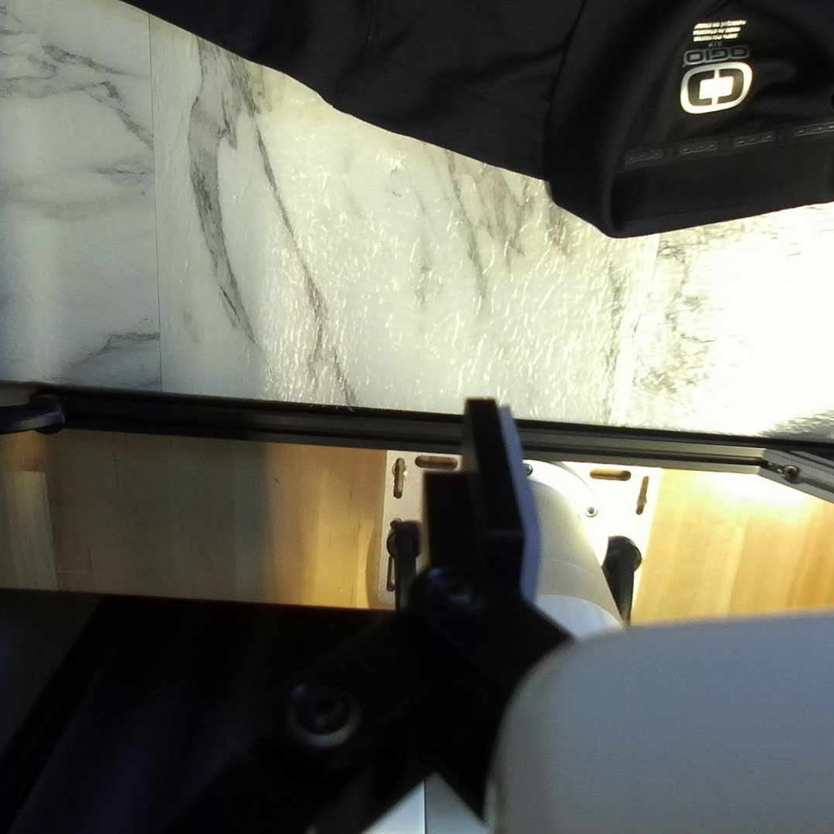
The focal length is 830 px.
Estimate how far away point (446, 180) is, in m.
0.50
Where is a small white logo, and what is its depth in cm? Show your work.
Position in the image: (717, 82)
Edges: (680, 91), (751, 83)
Size in the image = √((751 − 680)² + (91 − 83)²) = 71 px
Real size ≈ 3.9 cm
Distance = focal length × real size / size in the image = 830 × 3.9 / 71 = 45.6 cm
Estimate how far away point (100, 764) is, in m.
0.76
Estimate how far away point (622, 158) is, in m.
0.47
